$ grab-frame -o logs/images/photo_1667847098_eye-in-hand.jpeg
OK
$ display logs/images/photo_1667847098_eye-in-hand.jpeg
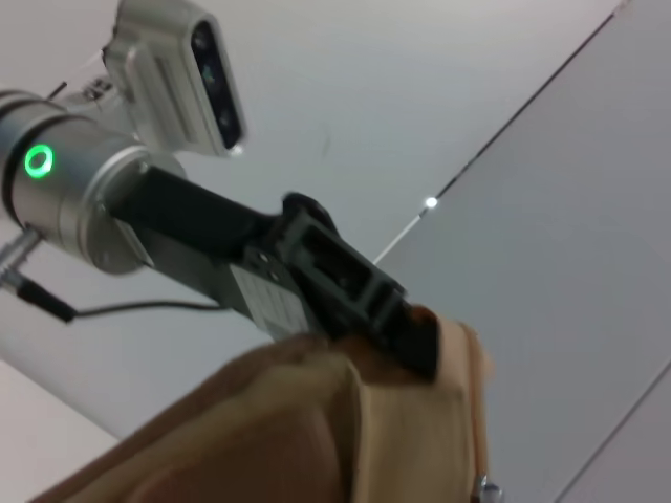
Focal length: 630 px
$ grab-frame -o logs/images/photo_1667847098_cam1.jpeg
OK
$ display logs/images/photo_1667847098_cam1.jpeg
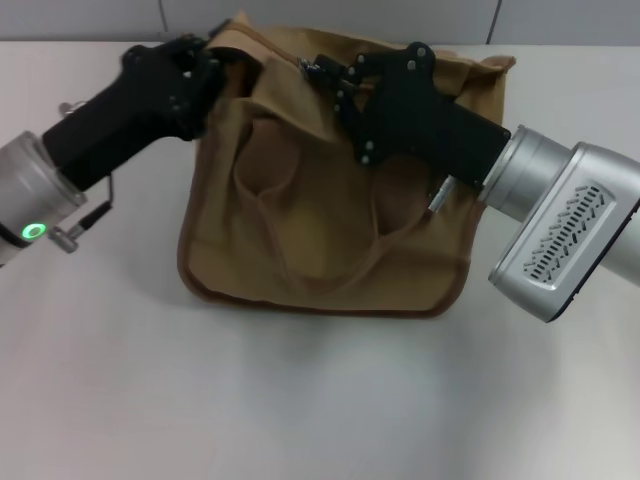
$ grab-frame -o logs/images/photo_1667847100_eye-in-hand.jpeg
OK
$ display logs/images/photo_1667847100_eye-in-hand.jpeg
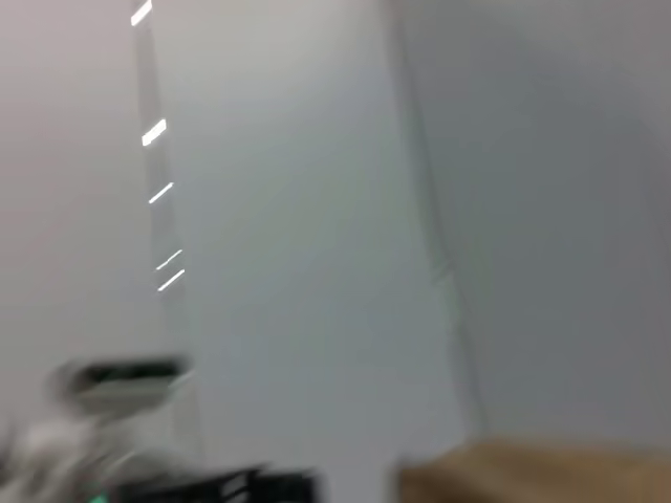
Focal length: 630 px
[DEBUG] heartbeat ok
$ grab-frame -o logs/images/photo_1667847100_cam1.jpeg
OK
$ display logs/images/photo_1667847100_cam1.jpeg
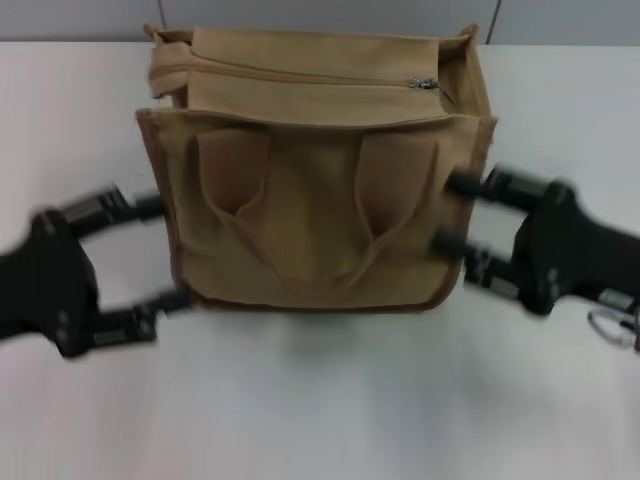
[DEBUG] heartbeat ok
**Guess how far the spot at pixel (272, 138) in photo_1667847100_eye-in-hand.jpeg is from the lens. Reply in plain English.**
The distance from the camera to the spot at pixel (272, 138) in photo_1667847100_eye-in-hand.jpeg is 92.6 centimeters.

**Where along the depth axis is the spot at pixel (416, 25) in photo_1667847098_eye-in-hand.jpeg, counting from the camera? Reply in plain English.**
The distance between the camera and the spot at pixel (416, 25) in photo_1667847098_eye-in-hand.jpeg comes out to 78.1 centimeters.

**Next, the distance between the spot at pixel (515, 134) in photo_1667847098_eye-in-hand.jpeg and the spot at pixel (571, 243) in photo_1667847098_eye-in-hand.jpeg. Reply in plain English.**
In the real scene, the spot at pixel (515, 134) in photo_1667847098_eye-in-hand.jpeg and the spot at pixel (571, 243) in photo_1667847098_eye-in-hand.jpeg are separated by 19.6 centimeters, point to point.

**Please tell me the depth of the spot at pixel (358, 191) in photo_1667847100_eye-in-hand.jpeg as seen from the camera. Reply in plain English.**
The z-distance from the camera to the spot at pixel (358, 191) in photo_1667847100_eye-in-hand.jpeg is 94.0 centimeters.

